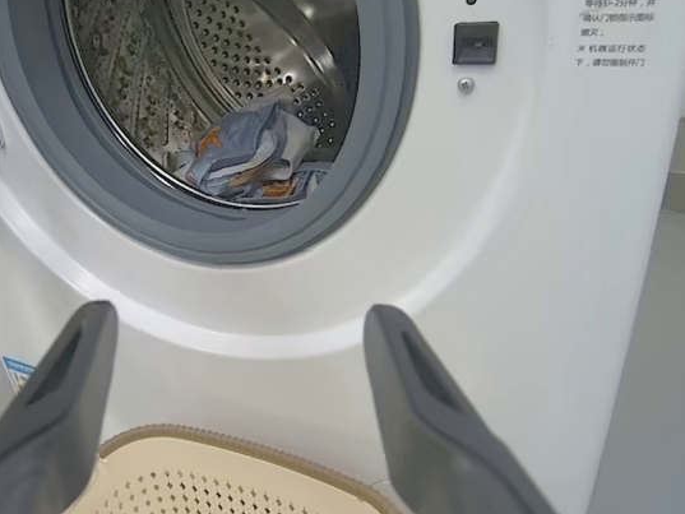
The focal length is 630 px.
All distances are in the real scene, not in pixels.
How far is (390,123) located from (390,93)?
0.059 ft

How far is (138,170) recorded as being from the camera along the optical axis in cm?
53.3

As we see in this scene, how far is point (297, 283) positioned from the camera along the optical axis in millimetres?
465

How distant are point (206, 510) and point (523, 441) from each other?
28.8 centimetres

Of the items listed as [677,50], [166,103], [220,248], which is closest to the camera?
[677,50]

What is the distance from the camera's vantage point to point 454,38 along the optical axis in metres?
0.338

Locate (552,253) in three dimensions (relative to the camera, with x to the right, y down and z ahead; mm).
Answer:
(111, -3, 365)

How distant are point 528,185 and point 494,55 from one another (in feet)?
0.230

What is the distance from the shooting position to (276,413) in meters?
0.517

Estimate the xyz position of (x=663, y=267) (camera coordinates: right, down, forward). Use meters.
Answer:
(0.446, 0.012, 0.977)

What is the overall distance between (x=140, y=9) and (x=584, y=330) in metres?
0.562

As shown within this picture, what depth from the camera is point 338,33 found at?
0.661 m

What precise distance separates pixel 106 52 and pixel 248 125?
198mm

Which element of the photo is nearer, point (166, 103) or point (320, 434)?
point (320, 434)

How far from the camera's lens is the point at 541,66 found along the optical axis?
326mm

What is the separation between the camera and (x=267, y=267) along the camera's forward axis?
47.1 cm

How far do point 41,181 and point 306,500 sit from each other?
344mm

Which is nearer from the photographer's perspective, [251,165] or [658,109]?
[658,109]

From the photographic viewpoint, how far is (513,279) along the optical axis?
38.2cm

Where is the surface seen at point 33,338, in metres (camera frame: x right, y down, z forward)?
(-0.310, 0.085, 0.595)

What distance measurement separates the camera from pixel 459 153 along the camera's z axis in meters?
0.371

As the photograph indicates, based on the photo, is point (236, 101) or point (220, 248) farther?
point (236, 101)

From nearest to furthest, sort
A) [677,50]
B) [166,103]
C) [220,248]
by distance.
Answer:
1. [677,50]
2. [220,248]
3. [166,103]
